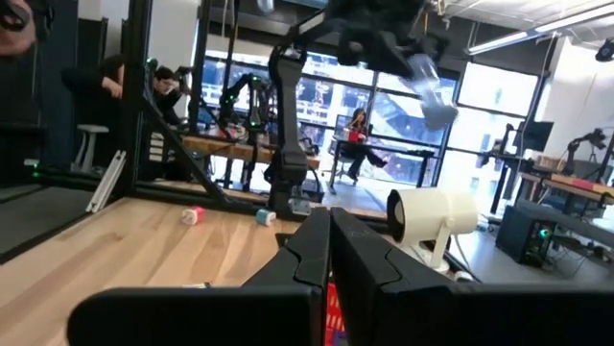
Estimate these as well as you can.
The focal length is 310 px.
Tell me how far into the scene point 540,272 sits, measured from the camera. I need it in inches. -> 109.5 in
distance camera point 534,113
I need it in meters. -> 4.271 m
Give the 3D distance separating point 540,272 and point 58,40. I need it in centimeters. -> 482.1 cm
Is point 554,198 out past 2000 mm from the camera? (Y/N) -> Y
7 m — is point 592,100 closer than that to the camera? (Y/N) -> Y
